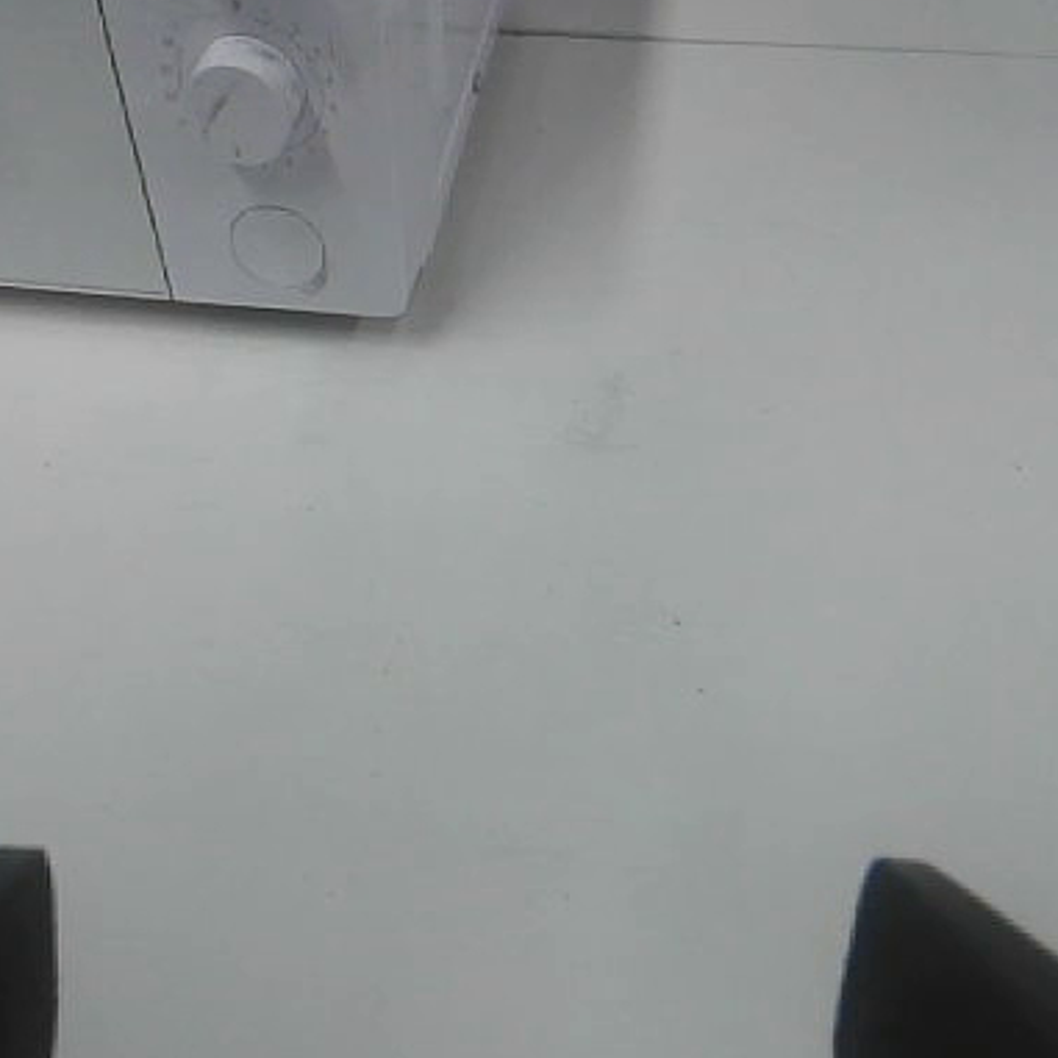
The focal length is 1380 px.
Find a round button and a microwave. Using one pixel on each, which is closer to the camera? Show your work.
Round button: at (276, 242), depth ≈ 50.1 cm
Microwave: at (231, 143), depth ≈ 45.3 cm
Depths: 45.3 < 50.1
Answer: microwave
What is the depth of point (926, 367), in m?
0.515
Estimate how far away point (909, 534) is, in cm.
46.3
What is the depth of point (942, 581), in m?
0.449
